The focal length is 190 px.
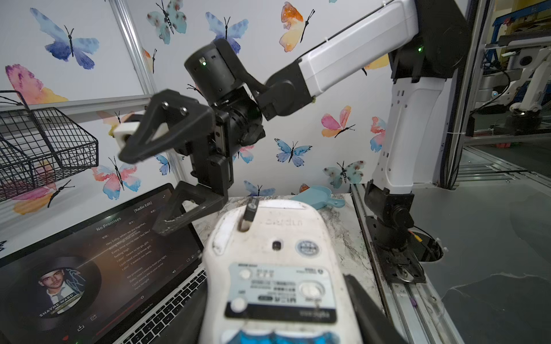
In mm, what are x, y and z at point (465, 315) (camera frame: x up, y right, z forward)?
(-217, 310, 317)

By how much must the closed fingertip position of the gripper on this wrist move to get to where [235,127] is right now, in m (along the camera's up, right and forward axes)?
(0.106, -0.052, 0.141)

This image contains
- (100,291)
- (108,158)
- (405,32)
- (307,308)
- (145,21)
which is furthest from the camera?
(145,21)

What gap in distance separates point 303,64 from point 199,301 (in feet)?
0.856

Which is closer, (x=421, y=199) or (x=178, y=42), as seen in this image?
(x=421, y=199)

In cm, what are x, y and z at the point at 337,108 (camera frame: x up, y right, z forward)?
(21.2, 20.2, 65.1)

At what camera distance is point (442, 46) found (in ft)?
0.861

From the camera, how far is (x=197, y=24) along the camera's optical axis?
624mm

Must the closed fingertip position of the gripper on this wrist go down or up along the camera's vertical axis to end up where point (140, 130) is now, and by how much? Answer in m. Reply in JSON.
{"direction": "up", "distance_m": 0.085}

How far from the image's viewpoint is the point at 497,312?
12.45 inches

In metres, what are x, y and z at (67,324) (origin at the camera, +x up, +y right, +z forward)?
(-0.223, -0.337, 0.308)

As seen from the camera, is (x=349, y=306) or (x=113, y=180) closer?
(x=349, y=306)

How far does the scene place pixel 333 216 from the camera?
0.598 metres

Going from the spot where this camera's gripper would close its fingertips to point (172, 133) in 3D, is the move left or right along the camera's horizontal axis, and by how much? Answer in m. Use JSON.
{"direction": "left", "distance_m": 0.083}

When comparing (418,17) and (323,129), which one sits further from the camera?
(323,129)

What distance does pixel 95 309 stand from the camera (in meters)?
0.332

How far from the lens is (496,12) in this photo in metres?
0.446

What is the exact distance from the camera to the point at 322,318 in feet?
0.215

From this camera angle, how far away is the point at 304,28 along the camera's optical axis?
576 millimetres

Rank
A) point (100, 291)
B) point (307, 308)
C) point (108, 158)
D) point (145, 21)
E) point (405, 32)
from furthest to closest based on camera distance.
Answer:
point (145, 21) → point (108, 158) → point (100, 291) → point (405, 32) → point (307, 308)

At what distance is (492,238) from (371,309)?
60.3cm

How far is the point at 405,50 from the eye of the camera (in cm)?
29.7

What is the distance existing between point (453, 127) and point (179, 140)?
749 millimetres

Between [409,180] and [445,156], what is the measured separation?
0.398 meters

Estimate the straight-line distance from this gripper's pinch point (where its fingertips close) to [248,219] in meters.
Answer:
0.033

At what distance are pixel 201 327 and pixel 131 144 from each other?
0.434 feet

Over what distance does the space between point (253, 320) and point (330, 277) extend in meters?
0.033
